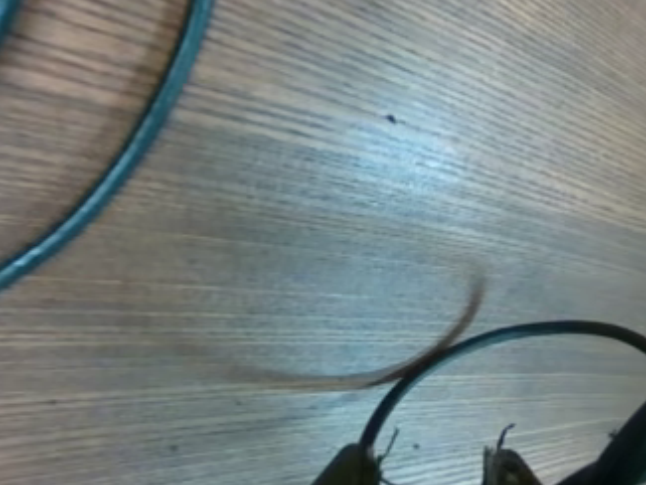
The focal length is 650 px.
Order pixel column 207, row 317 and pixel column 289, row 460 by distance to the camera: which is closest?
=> pixel column 207, row 317
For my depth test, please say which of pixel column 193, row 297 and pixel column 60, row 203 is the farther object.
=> pixel column 193, row 297
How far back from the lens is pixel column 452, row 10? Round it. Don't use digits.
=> twenty centimetres
